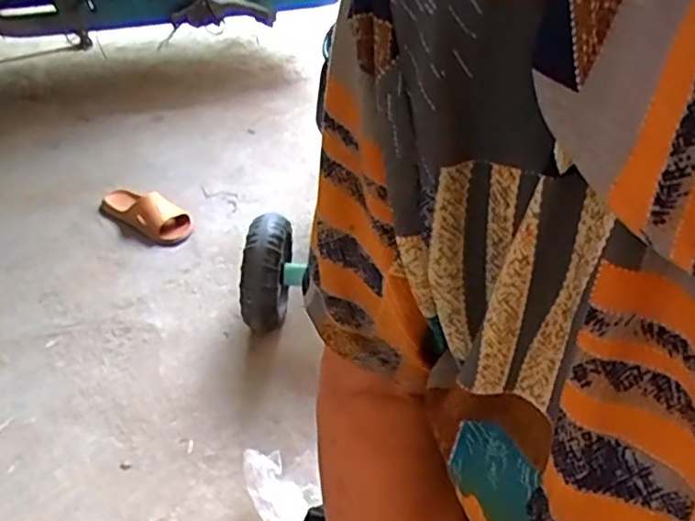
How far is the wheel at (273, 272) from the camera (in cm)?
101.6
